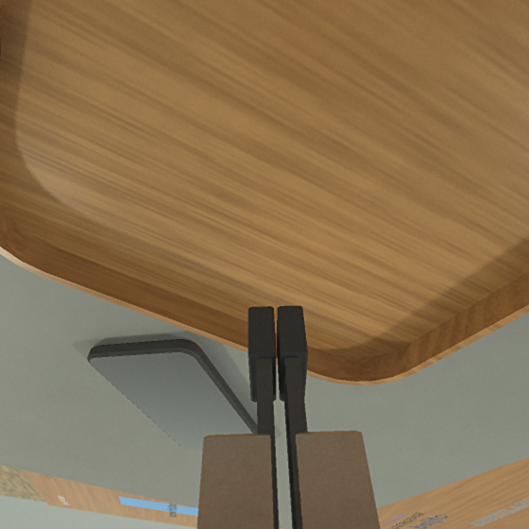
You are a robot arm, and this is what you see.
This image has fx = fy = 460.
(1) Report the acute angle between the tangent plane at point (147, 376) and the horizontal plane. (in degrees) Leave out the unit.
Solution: 0
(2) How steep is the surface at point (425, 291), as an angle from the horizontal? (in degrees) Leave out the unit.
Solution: 0
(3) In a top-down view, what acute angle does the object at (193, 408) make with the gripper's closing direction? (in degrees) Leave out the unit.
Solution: 74
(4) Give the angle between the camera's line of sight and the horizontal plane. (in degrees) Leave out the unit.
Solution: 41
